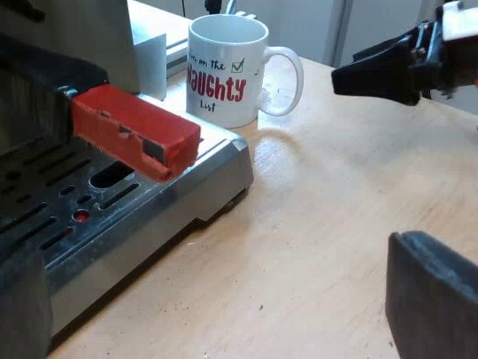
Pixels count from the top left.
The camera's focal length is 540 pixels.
| the white mug grasp width | 11.6 cm |
| the white mug depth estimate | 52.0 cm |
